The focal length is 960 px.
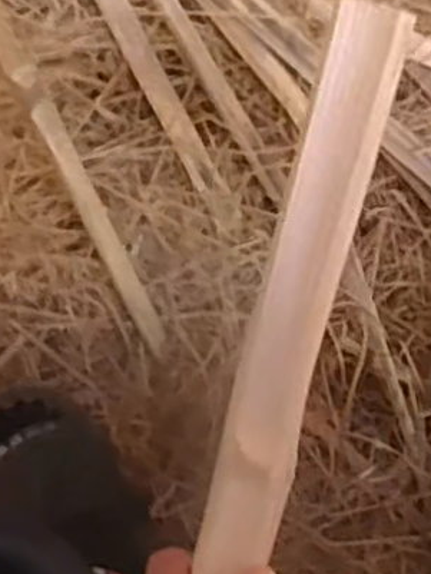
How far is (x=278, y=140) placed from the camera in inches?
35.64

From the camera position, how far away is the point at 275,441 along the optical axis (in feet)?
1.044

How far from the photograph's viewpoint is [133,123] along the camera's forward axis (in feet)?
2.905

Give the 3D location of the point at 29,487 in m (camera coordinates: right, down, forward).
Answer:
(-0.161, 0.174, 0.837)

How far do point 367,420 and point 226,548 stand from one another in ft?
1.919

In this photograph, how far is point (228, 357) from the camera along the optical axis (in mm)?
905

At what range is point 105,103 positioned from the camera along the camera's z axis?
880mm

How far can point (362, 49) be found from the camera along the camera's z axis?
0.948 feet

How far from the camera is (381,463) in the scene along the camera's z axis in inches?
34.71

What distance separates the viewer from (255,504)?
32.2 centimetres

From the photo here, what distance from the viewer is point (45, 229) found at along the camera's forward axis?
879mm

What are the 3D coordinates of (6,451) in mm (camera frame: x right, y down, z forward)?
(-186, 148, 865)

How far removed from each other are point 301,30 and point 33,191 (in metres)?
0.288

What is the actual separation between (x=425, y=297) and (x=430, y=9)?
305mm

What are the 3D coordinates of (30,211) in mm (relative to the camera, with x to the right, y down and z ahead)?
(-163, -66, 872)

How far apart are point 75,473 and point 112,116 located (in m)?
0.324
